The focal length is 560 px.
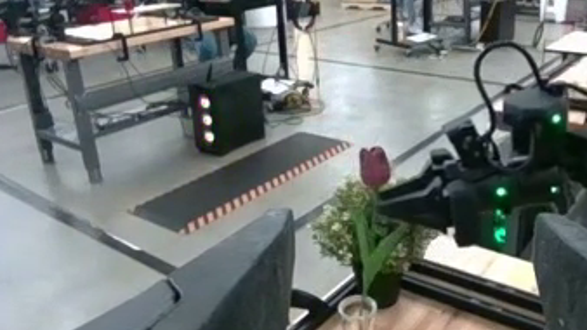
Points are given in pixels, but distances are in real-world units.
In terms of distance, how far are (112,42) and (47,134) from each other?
811 mm

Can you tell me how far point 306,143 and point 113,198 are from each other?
1.312 metres

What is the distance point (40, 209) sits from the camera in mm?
3411

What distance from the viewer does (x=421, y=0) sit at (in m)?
5.789

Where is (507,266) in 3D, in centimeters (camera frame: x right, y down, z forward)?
(37.4, 17.8, 94.5)

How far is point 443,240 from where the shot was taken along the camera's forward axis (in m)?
1.049

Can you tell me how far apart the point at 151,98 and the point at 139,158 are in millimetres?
609

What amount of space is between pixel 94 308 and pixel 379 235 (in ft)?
6.478

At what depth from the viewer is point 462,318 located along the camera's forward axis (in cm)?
86.2

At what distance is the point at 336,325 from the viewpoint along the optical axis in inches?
34.60

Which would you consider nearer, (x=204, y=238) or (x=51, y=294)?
(x=51, y=294)

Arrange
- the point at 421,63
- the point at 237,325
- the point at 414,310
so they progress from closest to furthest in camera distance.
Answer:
1. the point at 237,325
2. the point at 414,310
3. the point at 421,63

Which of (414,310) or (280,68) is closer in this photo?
(414,310)

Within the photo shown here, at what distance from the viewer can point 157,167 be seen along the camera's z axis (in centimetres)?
380.4

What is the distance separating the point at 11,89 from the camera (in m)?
5.797

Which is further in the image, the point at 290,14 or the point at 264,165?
the point at 290,14

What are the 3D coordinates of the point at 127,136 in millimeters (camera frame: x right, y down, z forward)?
(-1213, -218, 4384)

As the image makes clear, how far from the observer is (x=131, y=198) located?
11.243ft

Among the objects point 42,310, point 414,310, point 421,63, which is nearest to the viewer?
point 414,310

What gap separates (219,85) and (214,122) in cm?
24.9

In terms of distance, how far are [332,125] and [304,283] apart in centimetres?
198.5

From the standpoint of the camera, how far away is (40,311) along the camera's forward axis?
2499 mm

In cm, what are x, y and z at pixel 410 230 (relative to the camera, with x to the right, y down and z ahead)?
(17.3, 9.6, 81.6)
